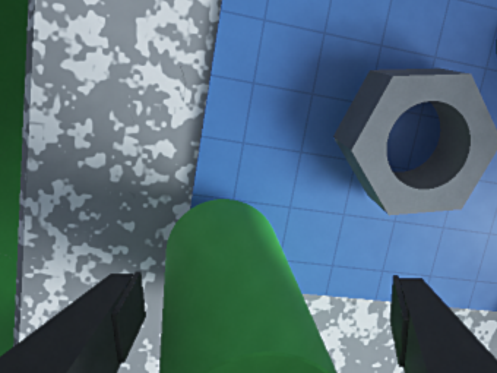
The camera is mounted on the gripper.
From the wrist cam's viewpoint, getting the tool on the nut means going up.
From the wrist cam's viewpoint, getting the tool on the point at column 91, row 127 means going up.
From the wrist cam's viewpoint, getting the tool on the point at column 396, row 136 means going up.
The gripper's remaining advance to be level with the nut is 0.053m.
